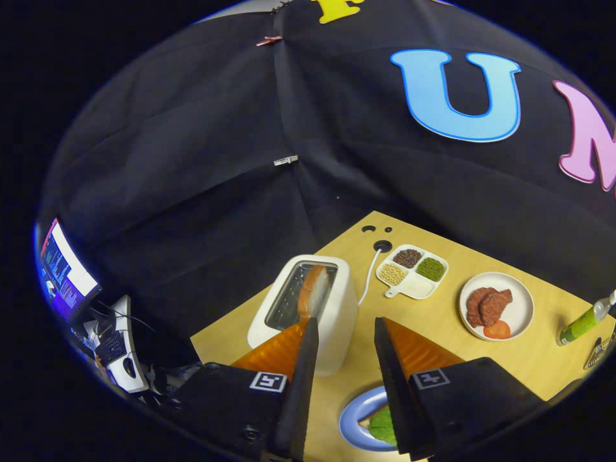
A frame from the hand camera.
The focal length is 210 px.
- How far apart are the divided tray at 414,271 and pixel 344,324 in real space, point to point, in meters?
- 0.259 meters
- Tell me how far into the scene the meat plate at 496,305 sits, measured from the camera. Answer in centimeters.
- 28.2 centimeters
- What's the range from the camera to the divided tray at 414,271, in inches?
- 18.1 inches
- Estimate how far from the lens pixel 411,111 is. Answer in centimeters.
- 42.5 centimeters
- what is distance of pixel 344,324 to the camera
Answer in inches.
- 12.3 inches
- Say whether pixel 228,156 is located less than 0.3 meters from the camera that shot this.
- no
